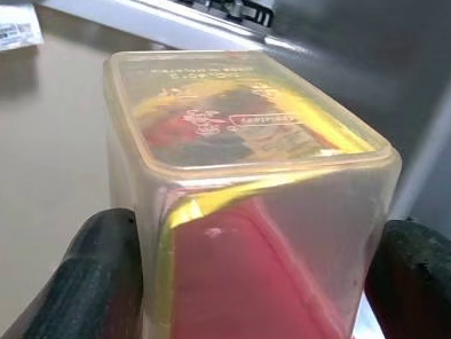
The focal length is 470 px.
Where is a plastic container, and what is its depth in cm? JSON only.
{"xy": [256, 183], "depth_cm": 8.1}
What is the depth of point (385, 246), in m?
0.093
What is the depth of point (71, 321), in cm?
6.0
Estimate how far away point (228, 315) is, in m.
0.092
